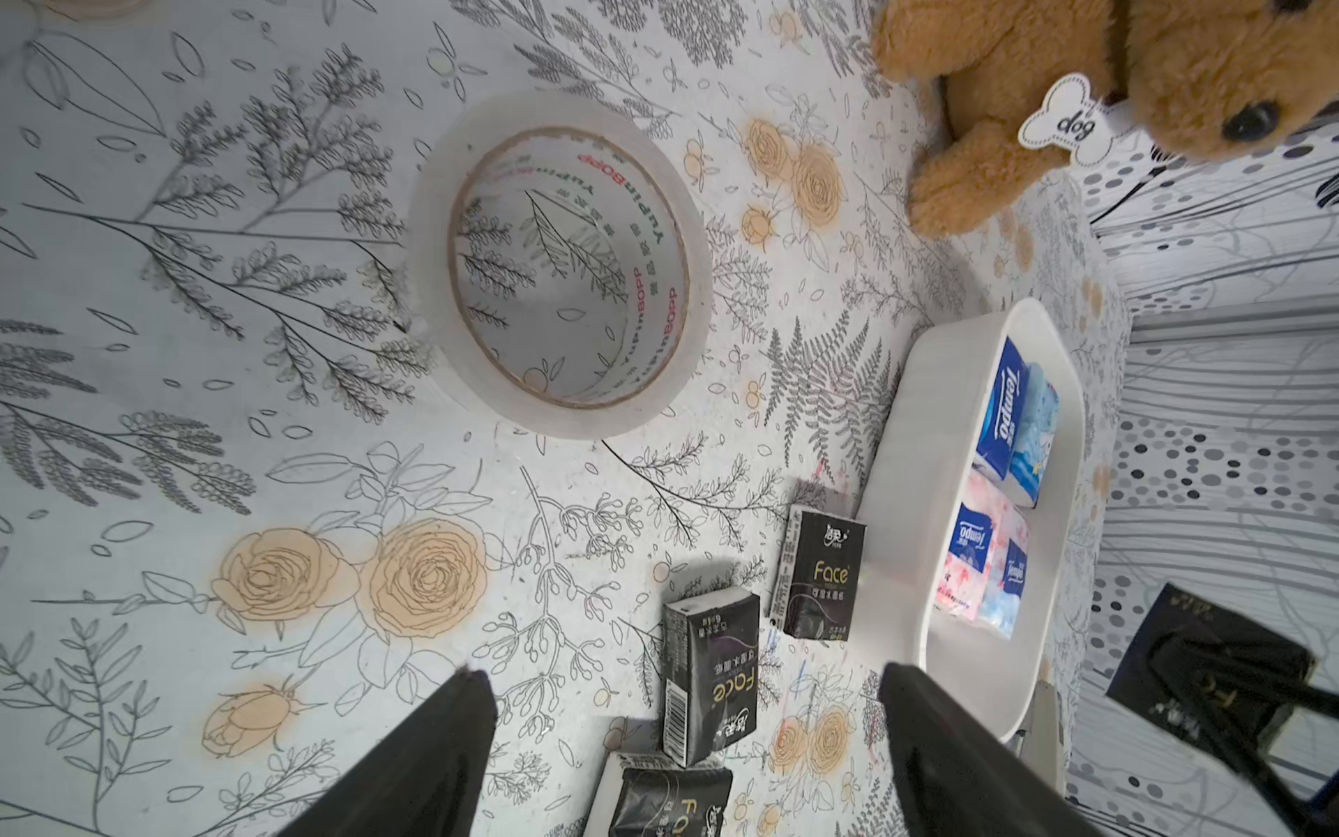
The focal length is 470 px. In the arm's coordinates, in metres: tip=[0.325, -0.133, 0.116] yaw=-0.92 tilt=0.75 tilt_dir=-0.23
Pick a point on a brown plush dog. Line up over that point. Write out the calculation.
Brown plush dog: at (1224, 71)
Where the gripper would land: (515, 557)
Offset right in the picture ≈ 0.252 m
Offset up in the picture ≈ 0.187 m
Picture right, in the arm's axes = (cos(yaw), sin(yaw)) = (cos(-0.92), sin(-0.92)) = (0.606, -0.796)
Picture up, in the arm's axes = (-sin(yaw), cos(yaw)) = (0.796, 0.606)
Move = offset right * picture right + offset up * picture up = 0.252 * (0.606, -0.796) + 0.187 * (0.796, 0.606) = (0.302, -0.087) m
Goal = tip + move = (0.325, -0.133) + (0.302, -0.087) = (0.627, -0.220) m
Distance to move = sqrt(0.302^2 + (-0.087)^2) = 0.314 m
Already lined up (within 0.02 m)? 0.314 >= 0.02, so no
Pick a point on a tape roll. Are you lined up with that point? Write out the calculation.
Tape roll: at (560, 257)
Where the gripper would land: (515, 557)
Offset right in the picture ≈ 0.018 m
Offset up in the picture ≈ 0.109 m
Picture right, in the arm's axes = (cos(yaw), sin(yaw)) = (cos(-0.92), sin(-0.92)) = (0.606, -0.796)
Picture up, in the arm's axes = (-sin(yaw), cos(yaw)) = (0.796, 0.606)
Move = offset right * picture right + offset up * picture up = 0.018 * (0.606, -0.796) + 0.109 * (0.796, 0.606) = (0.098, 0.052) m
Goal = tip + move = (0.325, -0.133) + (0.098, 0.052) = (0.423, -0.081) m
Distance to move = sqrt(0.098^2 + 0.052^2) = 0.111 m
Lined up (within 0.02 m)? 0.111 >= 0.02, so no
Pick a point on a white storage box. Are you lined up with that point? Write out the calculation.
White storage box: at (983, 667)
Where the gripper would land: (515, 557)
Offset right in the picture ≈ 0.314 m
Offset up in the picture ≈ -0.118 m
Picture right, in the arm's axes = (cos(yaw), sin(yaw)) = (cos(-0.92), sin(-0.92)) = (0.606, -0.796)
Picture up, in the arm's axes = (-sin(yaw), cos(yaw)) = (0.796, 0.606)
Move = offset right * picture right + offset up * picture up = 0.314 * (0.606, -0.796) + (-0.118) * (0.796, 0.606) = (0.096, -0.321) m
Goal = tip + move = (0.325, -0.133) + (0.096, -0.321) = (0.421, -0.454) m
Distance to move = sqrt(0.096^2 + (-0.321)^2) = 0.335 m
Lined up (within 0.02 m)? 0.335 >= 0.02, so no
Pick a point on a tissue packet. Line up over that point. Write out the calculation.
Tissue packet: at (1011, 376)
Where the gripper would land: (515, 557)
Offset right in the picture ≈ 0.276 m
Offset up in the picture ≈ 0.072 m
Picture right, in the arm's axes = (cos(yaw), sin(yaw)) = (cos(-0.92), sin(-0.92)) = (0.606, -0.796)
Picture up, in the arm's axes = (-sin(yaw), cos(yaw)) = (0.796, 0.606)
Move = offset right * picture right + offset up * picture up = 0.276 * (0.606, -0.796) + 0.072 * (0.796, 0.606) = (0.225, -0.176) m
Goal = tip + move = (0.325, -0.133) + (0.225, -0.176) = (0.550, -0.309) m
Distance to move = sqrt(0.225^2 + (-0.176)^2) = 0.286 m
Already lined up (within 0.02 m)? 0.286 >= 0.02, so no
